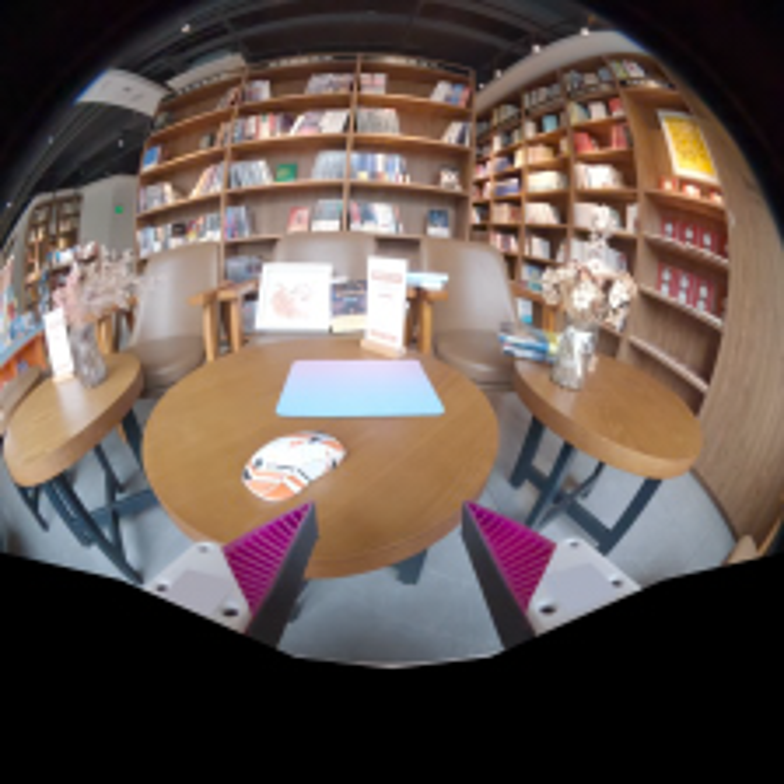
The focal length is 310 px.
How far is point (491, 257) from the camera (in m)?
1.285
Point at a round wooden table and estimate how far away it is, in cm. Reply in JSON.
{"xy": [404, 456], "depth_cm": 37.5}
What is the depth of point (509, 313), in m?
1.317
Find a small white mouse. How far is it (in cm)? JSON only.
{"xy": [295, 460], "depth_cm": 31.8}
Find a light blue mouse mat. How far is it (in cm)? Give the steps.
Pixel: (365, 390)
Endpoints: (285, 388), (432, 388)
Size in the image = 432 − 285 = 147 px
Real size ≈ 25.5 cm
Distance from the camera = focal length × real size / size in the image = 310 × 25.5 / 147 = 53.8 cm
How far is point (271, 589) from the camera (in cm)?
7.9
